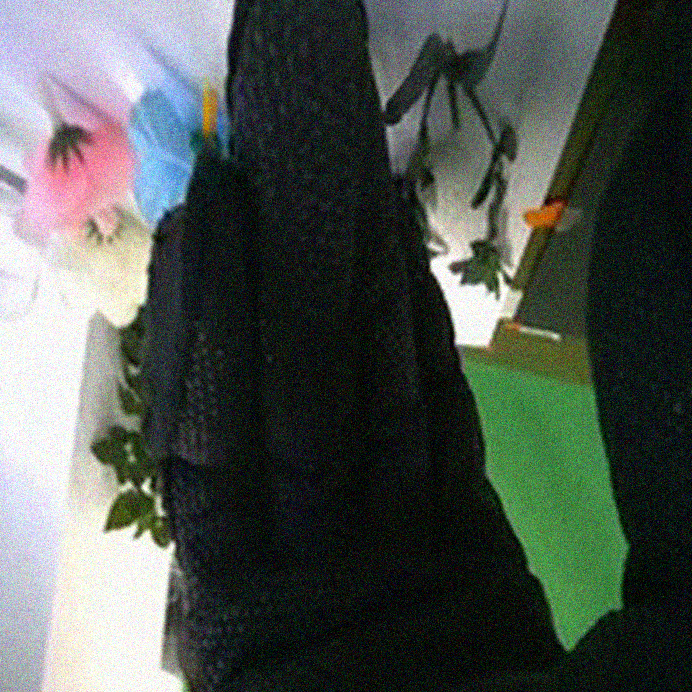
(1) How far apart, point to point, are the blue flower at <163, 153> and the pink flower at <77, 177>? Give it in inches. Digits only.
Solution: 1.8
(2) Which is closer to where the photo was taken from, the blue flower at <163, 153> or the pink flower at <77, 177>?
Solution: blue flower
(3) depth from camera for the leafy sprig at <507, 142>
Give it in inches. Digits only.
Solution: 4.5
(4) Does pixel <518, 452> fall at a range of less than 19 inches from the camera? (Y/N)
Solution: N.
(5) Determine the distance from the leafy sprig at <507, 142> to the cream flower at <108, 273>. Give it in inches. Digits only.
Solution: 9.0
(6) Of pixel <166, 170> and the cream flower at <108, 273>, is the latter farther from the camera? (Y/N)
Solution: Y.
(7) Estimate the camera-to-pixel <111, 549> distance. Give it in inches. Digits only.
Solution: 116.8
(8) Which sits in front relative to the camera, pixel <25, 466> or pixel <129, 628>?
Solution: pixel <25, 466>
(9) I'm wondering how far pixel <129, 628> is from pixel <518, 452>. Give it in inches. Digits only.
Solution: 130.1
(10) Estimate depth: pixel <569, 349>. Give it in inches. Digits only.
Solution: 10.9
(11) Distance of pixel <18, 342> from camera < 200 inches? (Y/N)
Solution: Y.
